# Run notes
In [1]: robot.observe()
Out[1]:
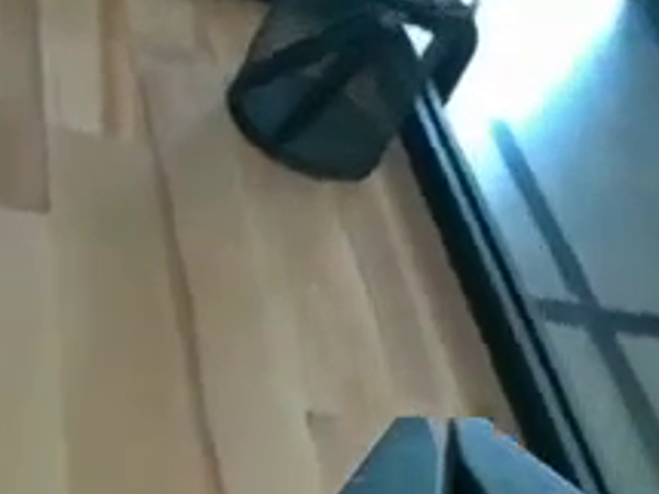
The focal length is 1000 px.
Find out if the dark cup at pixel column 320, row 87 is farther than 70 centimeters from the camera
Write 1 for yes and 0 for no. 0
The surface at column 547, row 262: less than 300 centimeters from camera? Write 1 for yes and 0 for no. 1
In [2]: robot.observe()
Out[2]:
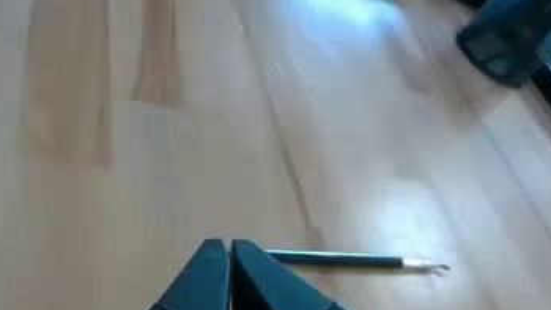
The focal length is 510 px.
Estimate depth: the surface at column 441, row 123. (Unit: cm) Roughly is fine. 41
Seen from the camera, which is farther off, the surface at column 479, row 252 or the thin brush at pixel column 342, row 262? surface at column 479, row 252
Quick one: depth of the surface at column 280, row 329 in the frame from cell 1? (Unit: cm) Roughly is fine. 39
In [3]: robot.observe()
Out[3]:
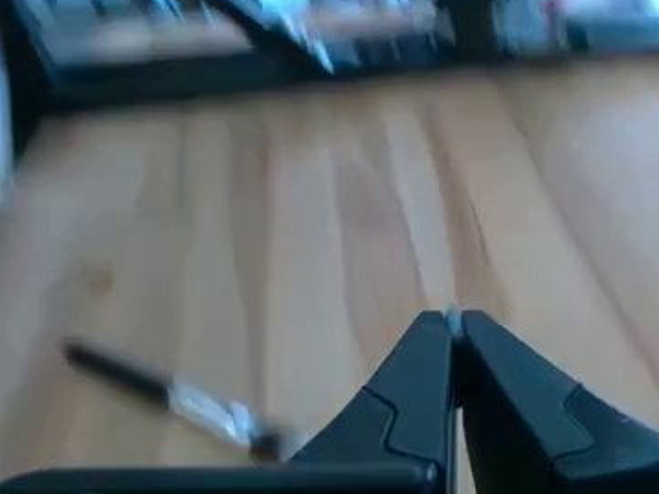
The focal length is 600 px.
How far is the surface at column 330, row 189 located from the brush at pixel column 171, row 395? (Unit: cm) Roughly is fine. 17
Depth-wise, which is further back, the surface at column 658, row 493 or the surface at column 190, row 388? surface at column 190, row 388
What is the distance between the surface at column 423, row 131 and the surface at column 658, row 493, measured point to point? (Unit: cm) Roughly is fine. 42
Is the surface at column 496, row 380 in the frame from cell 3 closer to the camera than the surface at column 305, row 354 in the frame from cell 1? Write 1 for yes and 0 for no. 1
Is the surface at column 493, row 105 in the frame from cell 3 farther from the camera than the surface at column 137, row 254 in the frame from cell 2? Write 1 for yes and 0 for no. 1
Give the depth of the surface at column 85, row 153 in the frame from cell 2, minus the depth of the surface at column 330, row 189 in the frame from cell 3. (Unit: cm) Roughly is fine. -19
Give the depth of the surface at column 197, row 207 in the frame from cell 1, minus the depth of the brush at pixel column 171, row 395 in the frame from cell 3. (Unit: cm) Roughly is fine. 13
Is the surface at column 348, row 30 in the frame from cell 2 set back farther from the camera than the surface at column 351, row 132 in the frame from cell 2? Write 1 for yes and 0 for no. 1
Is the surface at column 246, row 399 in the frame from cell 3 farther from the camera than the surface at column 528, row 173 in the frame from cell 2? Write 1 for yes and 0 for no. 0
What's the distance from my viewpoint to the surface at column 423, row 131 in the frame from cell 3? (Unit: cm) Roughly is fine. 44
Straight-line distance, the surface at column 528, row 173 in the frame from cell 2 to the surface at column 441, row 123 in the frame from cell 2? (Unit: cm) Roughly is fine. 8
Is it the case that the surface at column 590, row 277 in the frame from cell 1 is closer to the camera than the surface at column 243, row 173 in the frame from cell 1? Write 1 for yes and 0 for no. 0
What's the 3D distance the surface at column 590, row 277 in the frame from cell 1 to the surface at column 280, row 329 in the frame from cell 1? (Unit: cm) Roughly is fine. 179
